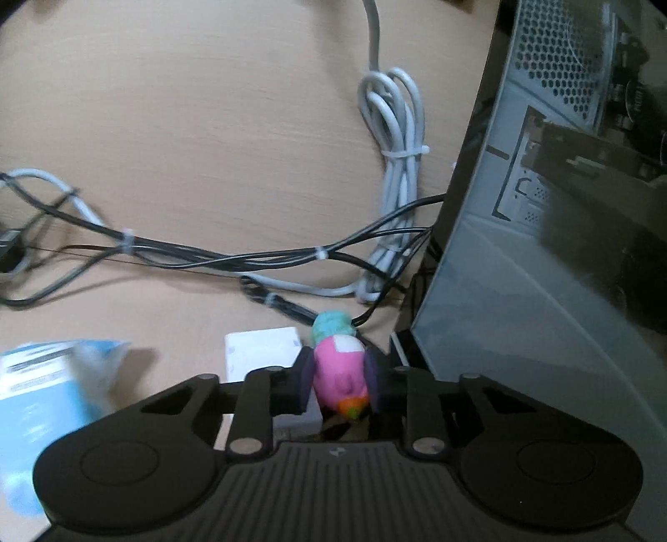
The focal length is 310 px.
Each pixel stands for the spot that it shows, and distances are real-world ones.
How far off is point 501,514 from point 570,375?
87 millimetres

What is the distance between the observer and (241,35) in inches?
6.49

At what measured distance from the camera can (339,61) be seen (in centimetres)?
18.8

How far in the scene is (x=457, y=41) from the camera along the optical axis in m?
0.18

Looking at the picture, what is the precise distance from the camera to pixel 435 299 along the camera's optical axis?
0.19 meters

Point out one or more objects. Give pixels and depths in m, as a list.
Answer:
- computer case [563, 209]: 0.152 m
- small pink toy [338, 371]: 0.133 m
- white block [261, 346]: 0.181 m

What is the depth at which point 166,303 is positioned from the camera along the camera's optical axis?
21.9cm

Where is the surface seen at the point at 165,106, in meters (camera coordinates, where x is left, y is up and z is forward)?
(0.133, 0.135, 0.181)

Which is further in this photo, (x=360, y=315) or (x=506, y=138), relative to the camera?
(x=360, y=315)

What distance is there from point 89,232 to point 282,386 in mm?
249

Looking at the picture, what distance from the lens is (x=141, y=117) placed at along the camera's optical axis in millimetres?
180

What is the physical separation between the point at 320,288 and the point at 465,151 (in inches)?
6.49

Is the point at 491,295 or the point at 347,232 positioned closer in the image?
the point at 491,295

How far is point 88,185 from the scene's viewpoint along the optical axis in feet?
0.63

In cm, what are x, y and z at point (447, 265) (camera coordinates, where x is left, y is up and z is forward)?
(-6.6, 1.1, 18.4)

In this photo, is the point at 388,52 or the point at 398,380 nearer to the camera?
the point at 398,380

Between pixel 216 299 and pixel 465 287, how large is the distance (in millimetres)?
188

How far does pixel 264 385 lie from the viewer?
0.290 feet
